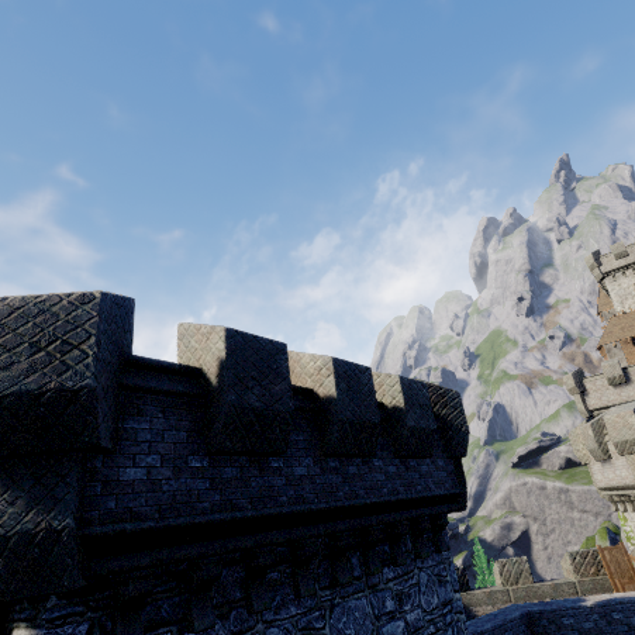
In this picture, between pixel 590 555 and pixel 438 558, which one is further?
pixel 590 555

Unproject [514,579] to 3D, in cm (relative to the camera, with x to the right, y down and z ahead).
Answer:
(845, 1132, 1895)

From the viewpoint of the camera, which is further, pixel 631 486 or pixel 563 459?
pixel 563 459

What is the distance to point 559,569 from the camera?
70.3 metres

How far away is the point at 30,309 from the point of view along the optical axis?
5256mm

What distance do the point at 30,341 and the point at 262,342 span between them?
3.18 meters

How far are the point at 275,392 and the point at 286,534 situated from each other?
2227 mm

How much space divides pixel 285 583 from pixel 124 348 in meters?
4.51

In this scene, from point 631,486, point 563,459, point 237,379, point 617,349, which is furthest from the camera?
point 563,459

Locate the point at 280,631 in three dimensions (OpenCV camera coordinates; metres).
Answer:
(-0.56, 4.80, 6.78)

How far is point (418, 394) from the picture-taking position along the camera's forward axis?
35.5 feet

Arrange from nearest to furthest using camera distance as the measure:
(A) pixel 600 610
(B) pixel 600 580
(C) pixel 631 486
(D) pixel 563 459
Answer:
(A) pixel 600 610 < (B) pixel 600 580 < (C) pixel 631 486 < (D) pixel 563 459

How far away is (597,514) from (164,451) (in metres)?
79.3

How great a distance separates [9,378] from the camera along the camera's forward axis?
4907 millimetres

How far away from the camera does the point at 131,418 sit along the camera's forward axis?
570 centimetres

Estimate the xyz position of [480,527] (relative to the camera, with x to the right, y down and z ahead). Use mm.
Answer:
(28737, 37271, 78067)

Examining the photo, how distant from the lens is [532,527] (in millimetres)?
74728

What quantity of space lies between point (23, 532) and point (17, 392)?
4.69 feet

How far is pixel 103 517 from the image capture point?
5040mm

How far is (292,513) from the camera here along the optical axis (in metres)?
7.08

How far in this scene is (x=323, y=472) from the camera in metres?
8.04

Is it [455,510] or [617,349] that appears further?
[617,349]

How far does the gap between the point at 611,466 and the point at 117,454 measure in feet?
80.8
